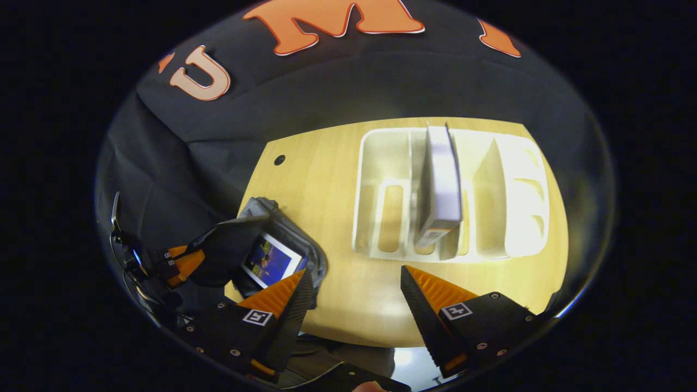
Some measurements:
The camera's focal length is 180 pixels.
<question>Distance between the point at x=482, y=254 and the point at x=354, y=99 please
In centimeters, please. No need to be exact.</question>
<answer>59 centimeters.</answer>
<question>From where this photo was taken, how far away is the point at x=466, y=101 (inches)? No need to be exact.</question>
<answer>15 inches.</answer>
